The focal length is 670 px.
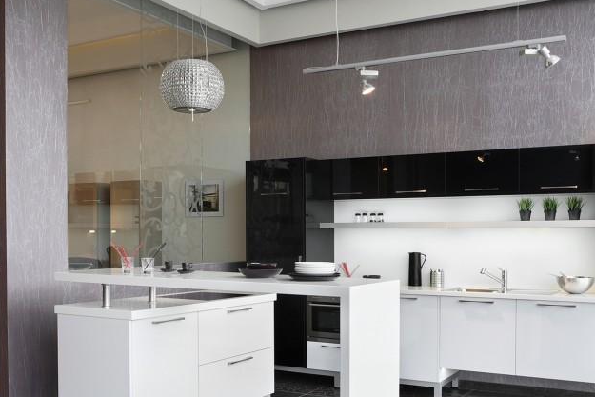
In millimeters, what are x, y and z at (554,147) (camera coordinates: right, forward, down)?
(2082, 5442, -416)

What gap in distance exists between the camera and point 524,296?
17.5 feet

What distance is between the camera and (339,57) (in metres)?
6.85

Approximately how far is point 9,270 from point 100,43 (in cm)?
204

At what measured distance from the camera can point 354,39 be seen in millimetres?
6732

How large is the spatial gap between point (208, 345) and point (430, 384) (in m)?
2.11

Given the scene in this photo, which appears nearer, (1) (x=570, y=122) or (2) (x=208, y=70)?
(2) (x=208, y=70)

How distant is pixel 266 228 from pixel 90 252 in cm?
185

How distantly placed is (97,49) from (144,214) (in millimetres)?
1418

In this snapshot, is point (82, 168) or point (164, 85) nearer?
point (164, 85)

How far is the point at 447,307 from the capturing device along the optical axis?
18.3 feet

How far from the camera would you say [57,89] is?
4.99 m

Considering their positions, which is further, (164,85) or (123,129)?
(123,129)

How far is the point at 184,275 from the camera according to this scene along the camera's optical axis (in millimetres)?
4056

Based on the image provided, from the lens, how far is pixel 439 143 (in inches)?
245

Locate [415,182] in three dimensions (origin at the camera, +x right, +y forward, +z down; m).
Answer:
(1.06, 6.04, -0.14)

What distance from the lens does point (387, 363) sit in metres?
3.56

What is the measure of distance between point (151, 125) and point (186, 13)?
3.67 feet

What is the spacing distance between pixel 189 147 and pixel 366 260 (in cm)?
204

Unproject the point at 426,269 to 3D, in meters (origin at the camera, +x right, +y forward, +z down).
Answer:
(1.20, 6.27, 0.67)

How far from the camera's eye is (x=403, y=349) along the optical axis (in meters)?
5.72
